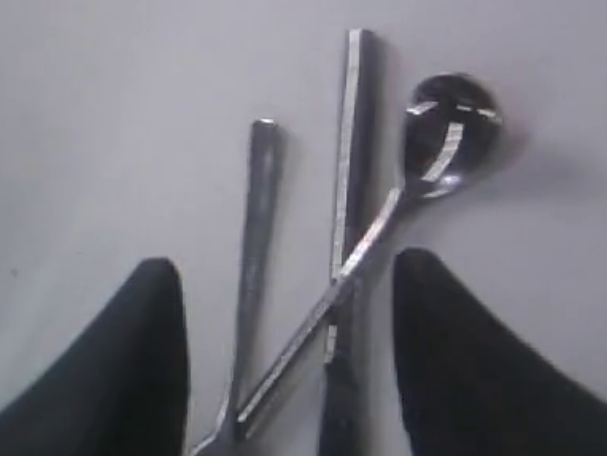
[request] Need to know the nearer one: point (x=23, y=7) or the knife seen at (x=350, y=178).
[reply] It's the knife seen at (x=350, y=178).
[request] What is the true 3D distance from the fork seen at (x=251, y=256) to the knife seen at (x=350, y=178)?
[reply] Straight line: 0.047 meters.
[request] Work out how far the fork seen at (x=251, y=256) is from the camera's viewpoint.
[reply] The camera is 0.290 meters from the fork seen at (x=251, y=256).
